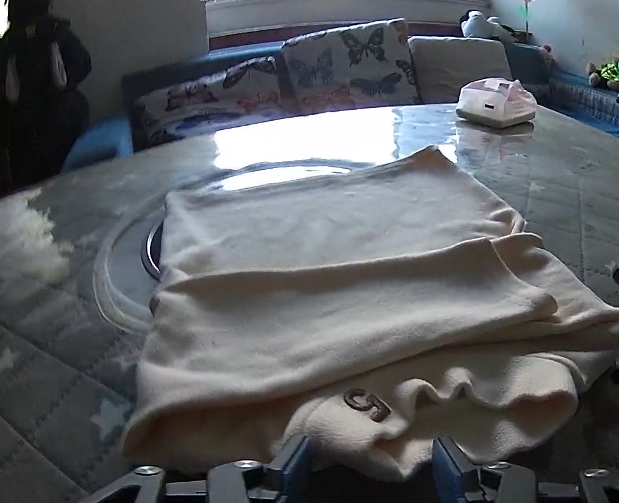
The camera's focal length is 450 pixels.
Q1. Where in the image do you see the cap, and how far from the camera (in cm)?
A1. No cap in view.

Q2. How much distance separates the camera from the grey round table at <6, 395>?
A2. 22 centimetres.

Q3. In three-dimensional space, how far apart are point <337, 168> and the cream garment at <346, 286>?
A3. 24 centimetres.

